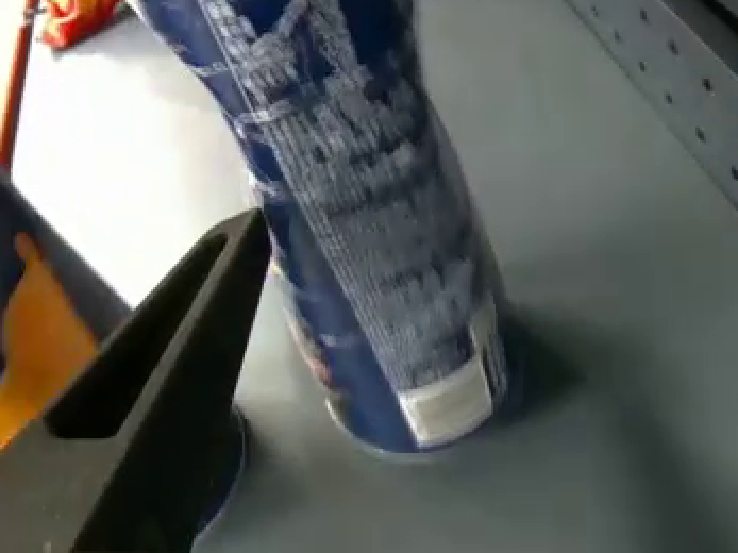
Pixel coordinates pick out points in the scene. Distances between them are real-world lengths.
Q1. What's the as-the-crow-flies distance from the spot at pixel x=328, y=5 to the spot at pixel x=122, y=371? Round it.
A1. About 0.07 m.

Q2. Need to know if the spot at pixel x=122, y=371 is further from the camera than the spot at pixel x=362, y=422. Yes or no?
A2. No.

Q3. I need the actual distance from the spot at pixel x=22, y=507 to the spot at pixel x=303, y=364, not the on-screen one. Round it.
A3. 0.18 m or so.

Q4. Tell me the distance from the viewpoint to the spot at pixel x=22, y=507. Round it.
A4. I'd estimate 0.08 m.

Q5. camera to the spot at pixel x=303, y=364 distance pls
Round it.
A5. 0.25 m, roughly.

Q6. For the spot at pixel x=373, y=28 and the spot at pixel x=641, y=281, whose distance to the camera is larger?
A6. The spot at pixel x=641, y=281 is the farther one.

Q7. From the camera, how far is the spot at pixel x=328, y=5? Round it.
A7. It's about 0.12 m away.

